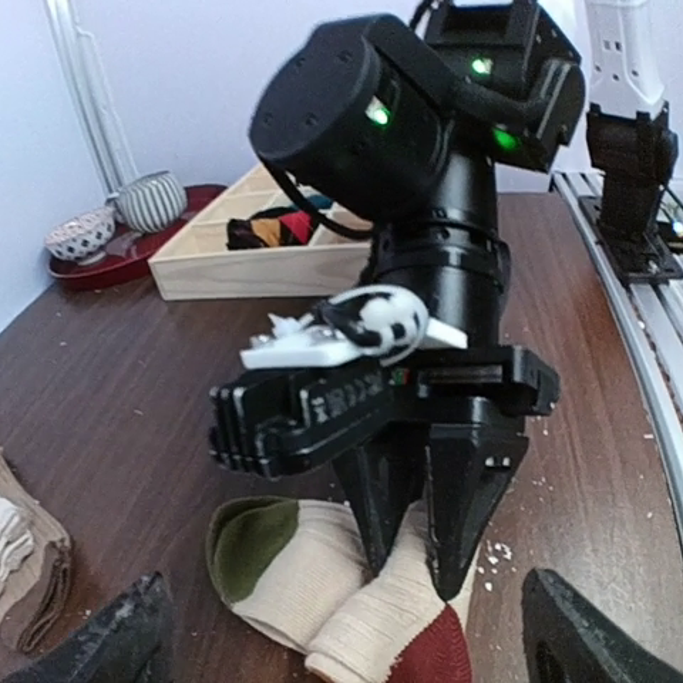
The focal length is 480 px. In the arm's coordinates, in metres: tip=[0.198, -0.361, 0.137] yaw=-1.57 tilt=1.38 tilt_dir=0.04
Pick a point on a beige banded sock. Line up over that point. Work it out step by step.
Beige banded sock: at (27, 608)
Where the gripper would land: below the image
Offset right in the image ≈ -0.207 m
Offset up in the image ≈ 0.035 m
Image right, in the arm's axes = (cos(yaw), sin(yaw)) = (cos(-1.57), sin(-1.57)) = (0.001, -1.000)
Image up, in the arm's axes = (-sin(yaw), cos(yaw)) = (1.000, 0.001)
Move = offset right · image right + offset up · image up = -0.207 · (0.001, -1.000) + 0.035 · (1.000, 0.001) = (0.035, 0.207) m
Target = tip + move = (0.198, -0.361) + (0.035, 0.207) = (0.233, -0.154) m
Distance to move = √(0.035² + 0.207²) = 0.210 m
Lined up already (within 0.02 m)? 0.210 ≥ 0.02, so no
